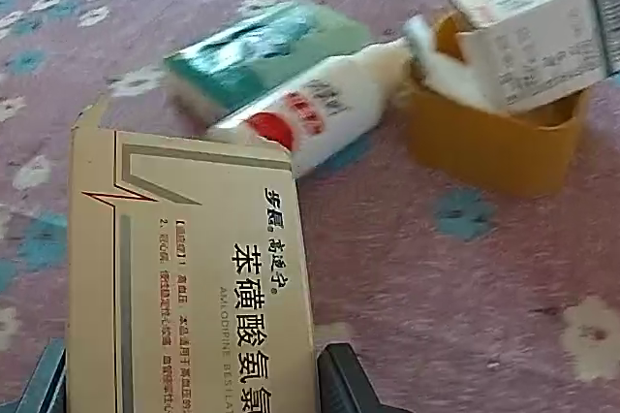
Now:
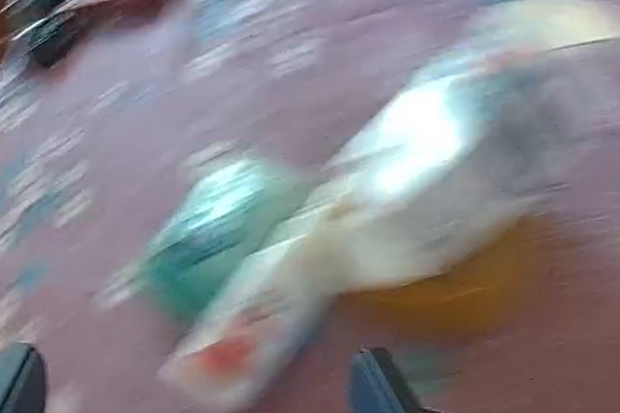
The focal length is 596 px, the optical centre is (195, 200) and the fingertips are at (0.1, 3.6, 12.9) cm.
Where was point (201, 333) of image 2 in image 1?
[244, 109]
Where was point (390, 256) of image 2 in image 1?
[471, 74]
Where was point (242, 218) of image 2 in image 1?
[294, 40]
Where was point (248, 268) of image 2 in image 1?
[302, 69]
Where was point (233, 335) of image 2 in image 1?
[284, 113]
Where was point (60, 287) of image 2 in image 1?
[66, 72]
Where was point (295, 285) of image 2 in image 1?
[356, 85]
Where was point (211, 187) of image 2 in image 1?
[263, 12]
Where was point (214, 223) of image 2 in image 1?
[265, 35]
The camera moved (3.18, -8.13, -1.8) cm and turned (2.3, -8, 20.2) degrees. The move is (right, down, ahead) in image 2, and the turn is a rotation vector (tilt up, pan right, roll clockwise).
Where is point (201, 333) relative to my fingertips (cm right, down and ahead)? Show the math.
Same point in image 1: (244, 109)
Lens distortion: small
With the camera's turn undone = (244, 109) rotated by (-2.3, 8, -20.2) degrees = (296, 105)
Disparity in y = 105 - 333 = -228 px
Pixels from centre = 105 - 200 = -95 px
Depth = (focal length * move down - pixels from centre * move ahead) / disparity = (596 * (-8.13) - (-95) * (-1.8)) / (-228) = (-4845.48 - 171) / (-228) = -5016.48 / (-228) = 22.0 cm
Right of the camera = (x - centre x) * depth / focal length = (201 - 195) * 22.0 / 596 = 0.2 cm
Down from the camera = (y - centre y) * depth / focal length = (333 - 200) * 22.0 / 596 = 4.9 cm
From the fingertips = (right, down, depth) - fingertips = (0.2, 4.9, 22.0) - (0.1, 3.6, 12.9) = (0.1, 1.3, 9.1) cm
Between the fingers? no
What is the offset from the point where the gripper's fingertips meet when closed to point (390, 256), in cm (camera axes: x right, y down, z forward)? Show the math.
Same point in image 1: (471, 74)
Lens distortion: too large to triangulate
Estimated depth ≈ 17.4 cm
Right of the camera ≈ 5.9 cm
Down from the camera ≈ 1.7 cm
From the fingertips = (right, down, depth) - fingertips = (5.9, 1.7, 17.4) - (0.1, 3.6, 12.9) = (5.8, -1.9, 4.5) cm
Between the fingers? no
